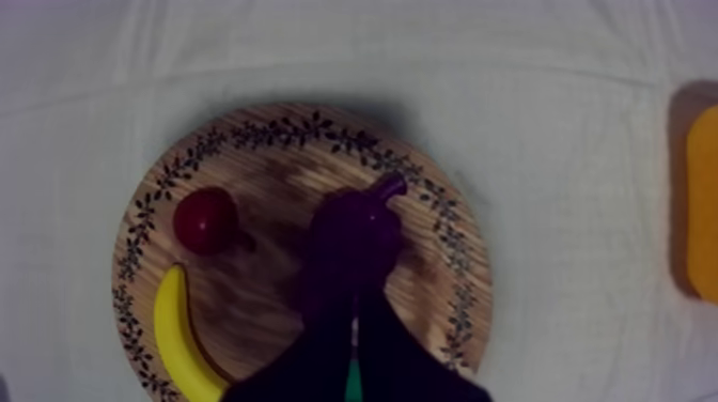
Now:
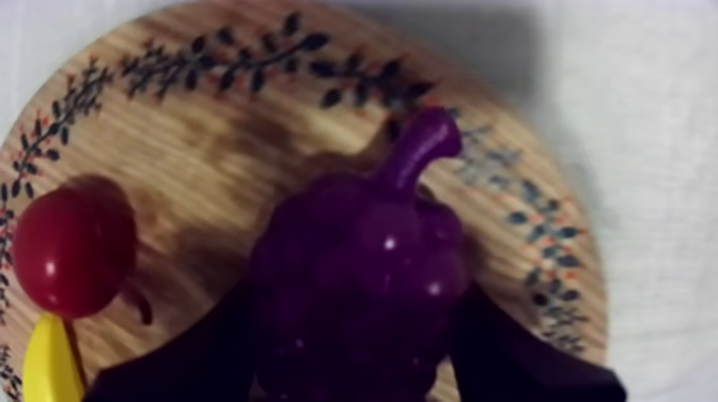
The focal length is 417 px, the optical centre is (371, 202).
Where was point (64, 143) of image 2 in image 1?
[195, 170]
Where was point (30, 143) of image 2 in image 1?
[171, 170]
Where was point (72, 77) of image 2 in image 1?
[200, 136]
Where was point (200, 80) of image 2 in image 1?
[274, 141]
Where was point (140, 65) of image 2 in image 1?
[242, 132]
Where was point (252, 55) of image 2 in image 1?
[299, 129]
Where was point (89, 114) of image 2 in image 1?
[212, 155]
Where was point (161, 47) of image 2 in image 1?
[253, 124]
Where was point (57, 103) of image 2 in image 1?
[190, 149]
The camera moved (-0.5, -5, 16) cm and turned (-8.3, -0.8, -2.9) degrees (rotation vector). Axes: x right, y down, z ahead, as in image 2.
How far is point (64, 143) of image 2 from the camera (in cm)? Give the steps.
Match in image 1: (195, 170)
Lens distortion: too large to triangulate
Depth ≈ 13.1 cm
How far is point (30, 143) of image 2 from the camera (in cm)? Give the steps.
Match in image 1: (171, 170)
Lens distortion: too large to triangulate
Depth ≈ 13.0 cm
